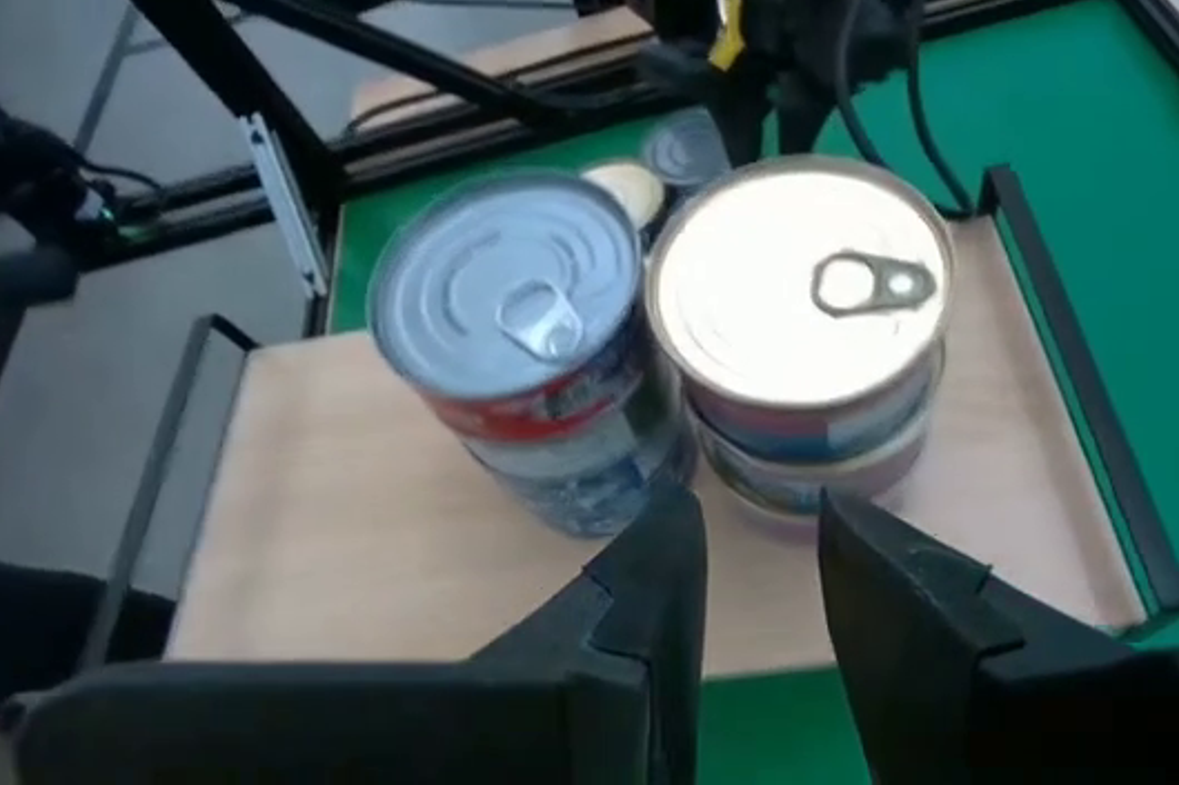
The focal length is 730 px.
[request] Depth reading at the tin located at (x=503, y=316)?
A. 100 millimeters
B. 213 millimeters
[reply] B
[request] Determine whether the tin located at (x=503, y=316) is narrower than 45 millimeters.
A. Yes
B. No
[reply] B
